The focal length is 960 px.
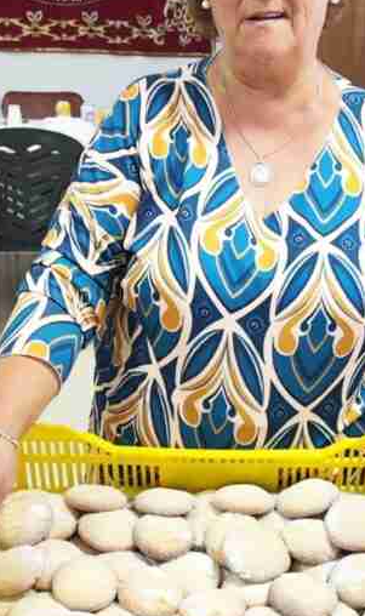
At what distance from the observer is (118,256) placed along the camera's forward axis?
1.16m

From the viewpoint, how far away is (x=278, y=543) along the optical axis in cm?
104

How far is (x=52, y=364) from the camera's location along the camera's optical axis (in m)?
1.09

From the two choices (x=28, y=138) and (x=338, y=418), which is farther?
(x=28, y=138)

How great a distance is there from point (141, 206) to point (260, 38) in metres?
0.23

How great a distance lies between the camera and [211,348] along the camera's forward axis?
1.15 m

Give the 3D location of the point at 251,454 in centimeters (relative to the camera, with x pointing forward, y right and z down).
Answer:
(114, 8, 17)

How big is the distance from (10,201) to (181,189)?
288 centimetres

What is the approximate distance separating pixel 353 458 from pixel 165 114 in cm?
47

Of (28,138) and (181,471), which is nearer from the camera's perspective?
(181,471)

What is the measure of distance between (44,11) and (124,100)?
440cm

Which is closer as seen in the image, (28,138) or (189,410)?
(189,410)

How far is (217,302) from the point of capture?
113cm

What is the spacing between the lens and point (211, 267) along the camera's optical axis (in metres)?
1.12

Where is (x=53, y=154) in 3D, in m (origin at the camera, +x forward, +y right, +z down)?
(3.88, -0.50, -0.59)

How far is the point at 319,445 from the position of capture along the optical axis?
4.00ft

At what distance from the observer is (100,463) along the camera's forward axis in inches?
45.4

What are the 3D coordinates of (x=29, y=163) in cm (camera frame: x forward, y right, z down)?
(388, -59, -56)

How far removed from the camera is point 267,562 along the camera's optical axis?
1015 mm

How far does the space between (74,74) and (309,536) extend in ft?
15.5

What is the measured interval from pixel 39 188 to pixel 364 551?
3076mm
